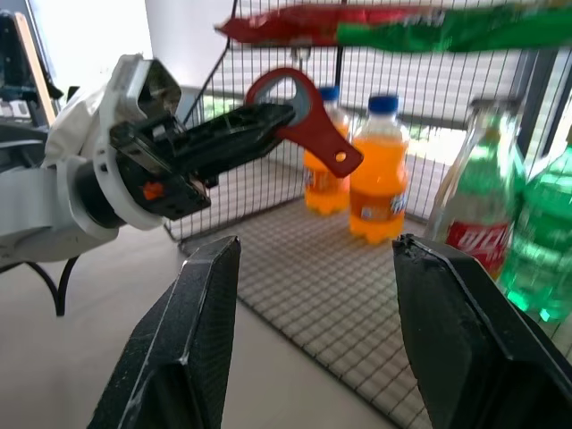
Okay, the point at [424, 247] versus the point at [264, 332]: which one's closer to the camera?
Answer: point at [424, 247]
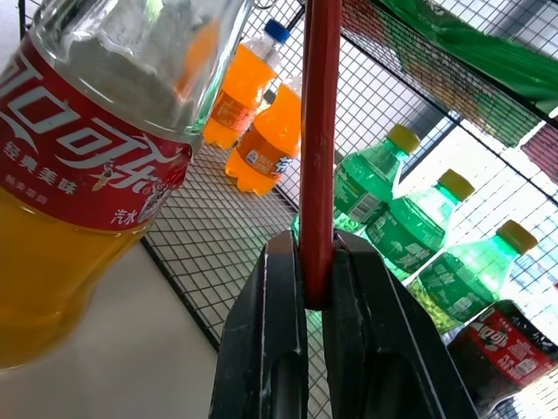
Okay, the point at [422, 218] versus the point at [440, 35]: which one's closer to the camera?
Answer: point at [440, 35]
